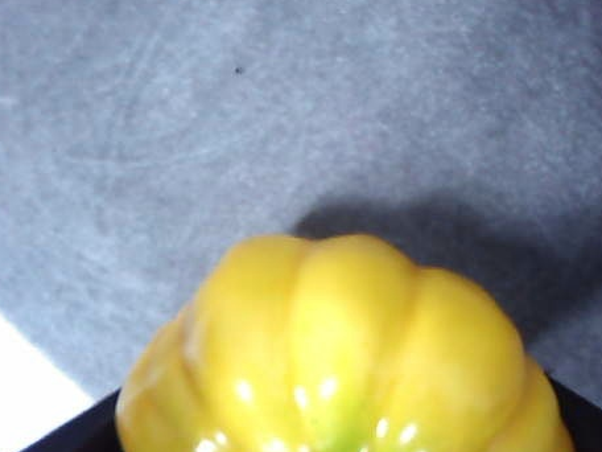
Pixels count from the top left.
- Where along the depth axis is the pumpkin near (346, 378), counting from the camera?
Options: 14 cm | 5 cm | 24 cm | 8 cm
- 8 cm
- Depth to the point at (137, 160), please.
Options: 14 cm | 30 cm | 63 cm | 7 cm
- 14 cm
- how far apart the point at (370, 196) and the pumpkin near (346, 378)
Options: 6 cm | 8 cm | 12 cm | 4 cm
- 6 cm
